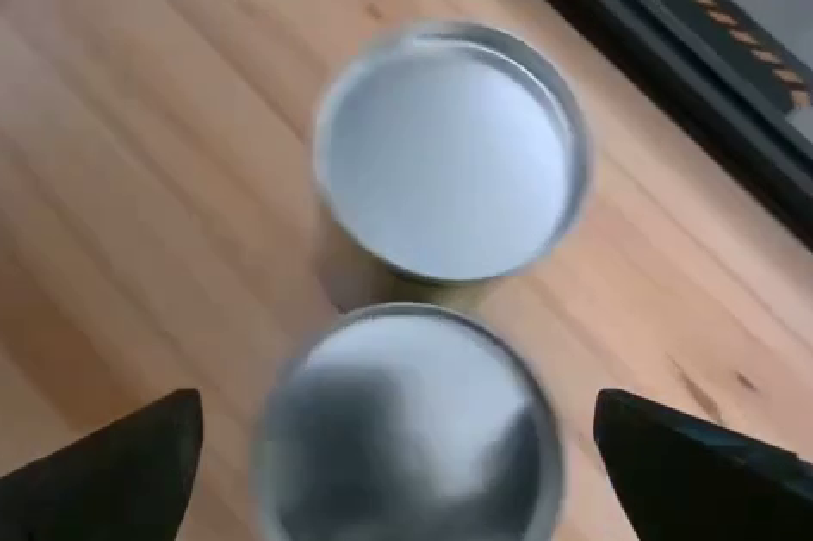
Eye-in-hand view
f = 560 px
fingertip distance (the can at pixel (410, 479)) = 20 millimeters
